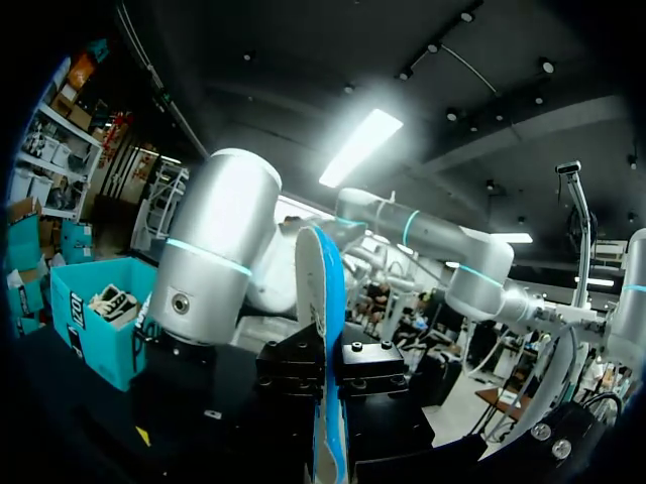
If I'm looking through this camera, how far away is the spot at (x=481, y=275)? I need it in mm. Just the number. -> 359
If I'm looking through this camera, how far away is the spot at (x=245, y=168)? I need it in mm. Just the number. -> 171
If I'm looking through this camera, how far away is the spot at (x=206, y=272)? I need it in mm. Just the number. -> 148
If I'm looking through this camera, how far away is the spot at (x=148, y=194)? I need it in mm. Just the number. -> 2925
If I'm looking through this camera, how far away is the spot at (x=463, y=123)? I need it in mm. Just the number. -> 1630
